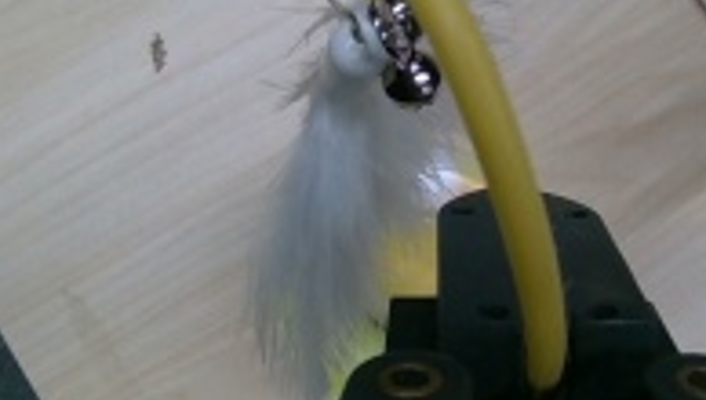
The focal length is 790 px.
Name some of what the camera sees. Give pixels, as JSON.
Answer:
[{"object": "white feather", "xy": [336, 209]}, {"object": "small silver bell", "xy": [409, 67]}, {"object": "yellow cord", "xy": [474, 81]}]

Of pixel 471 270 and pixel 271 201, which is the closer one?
pixel 471 270

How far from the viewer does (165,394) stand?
32.4cm

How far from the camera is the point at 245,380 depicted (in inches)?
12.64

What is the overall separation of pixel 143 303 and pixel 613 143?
0.202 m

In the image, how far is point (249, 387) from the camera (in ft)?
1.052

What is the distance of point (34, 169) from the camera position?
33.9cm

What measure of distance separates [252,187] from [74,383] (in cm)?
10.6

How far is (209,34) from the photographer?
1.108 feet

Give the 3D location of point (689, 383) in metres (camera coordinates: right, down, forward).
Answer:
(0.032, 0.018, 0.072)

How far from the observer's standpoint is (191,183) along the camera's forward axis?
332mm

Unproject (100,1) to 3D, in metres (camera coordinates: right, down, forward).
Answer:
(-0.104, -0.082, 0.343)

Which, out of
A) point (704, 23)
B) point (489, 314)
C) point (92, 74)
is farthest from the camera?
point (92, 74)

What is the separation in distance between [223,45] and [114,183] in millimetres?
72

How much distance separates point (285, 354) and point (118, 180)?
0.099 meters

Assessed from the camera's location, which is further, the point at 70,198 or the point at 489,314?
the point at 70,198

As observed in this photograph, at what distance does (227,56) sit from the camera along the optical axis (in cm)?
33.6

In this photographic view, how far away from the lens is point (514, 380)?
0.272ft
